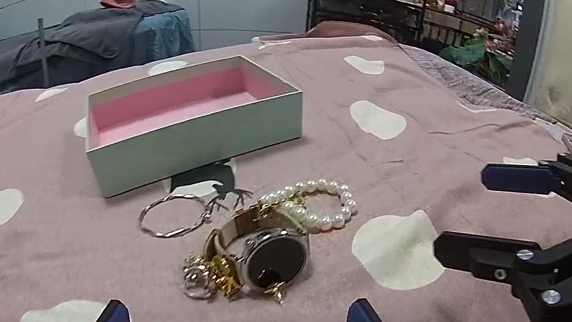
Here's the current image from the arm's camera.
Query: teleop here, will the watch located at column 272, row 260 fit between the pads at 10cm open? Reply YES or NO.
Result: YES
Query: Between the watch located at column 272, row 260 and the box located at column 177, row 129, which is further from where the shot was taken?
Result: the box
